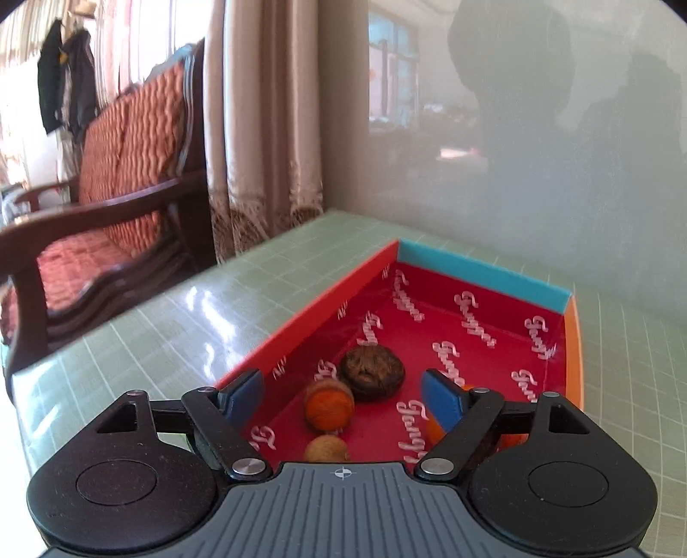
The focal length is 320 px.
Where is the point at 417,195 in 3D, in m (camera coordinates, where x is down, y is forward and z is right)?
(-0.161, 0.488, 0.119)

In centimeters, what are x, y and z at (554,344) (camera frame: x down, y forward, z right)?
(4.2, 22.9, 18.0)

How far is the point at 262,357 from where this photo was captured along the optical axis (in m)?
0.167

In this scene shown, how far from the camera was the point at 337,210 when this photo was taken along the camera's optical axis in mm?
539

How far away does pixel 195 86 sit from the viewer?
19.90 inches

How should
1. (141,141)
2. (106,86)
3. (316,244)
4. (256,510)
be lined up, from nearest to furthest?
(256,510), (316,244), (141,141), (106,86)

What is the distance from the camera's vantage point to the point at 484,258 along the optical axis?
1.300 ft

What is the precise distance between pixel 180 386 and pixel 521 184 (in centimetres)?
46.3

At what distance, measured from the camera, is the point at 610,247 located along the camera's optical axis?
1.064 feet

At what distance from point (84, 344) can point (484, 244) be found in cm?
52.9

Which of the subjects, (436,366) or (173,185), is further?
(173,185)

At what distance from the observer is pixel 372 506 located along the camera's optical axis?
0.050 metres

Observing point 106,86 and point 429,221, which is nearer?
point 429,221

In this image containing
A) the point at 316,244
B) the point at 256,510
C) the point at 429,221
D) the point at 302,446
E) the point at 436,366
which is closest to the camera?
the point at 256,510

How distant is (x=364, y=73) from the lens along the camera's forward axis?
1.446 ft

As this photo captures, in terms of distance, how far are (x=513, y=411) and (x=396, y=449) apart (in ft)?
0.356

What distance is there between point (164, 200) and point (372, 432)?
559mm

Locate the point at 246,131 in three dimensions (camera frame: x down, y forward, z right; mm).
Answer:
(-269, 459, -158)

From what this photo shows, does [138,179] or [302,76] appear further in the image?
[138,179]

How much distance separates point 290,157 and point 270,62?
0.591 feet

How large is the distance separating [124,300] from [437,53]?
707 millimetres

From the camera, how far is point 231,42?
1.214 feet

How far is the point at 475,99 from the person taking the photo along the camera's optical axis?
363 mm
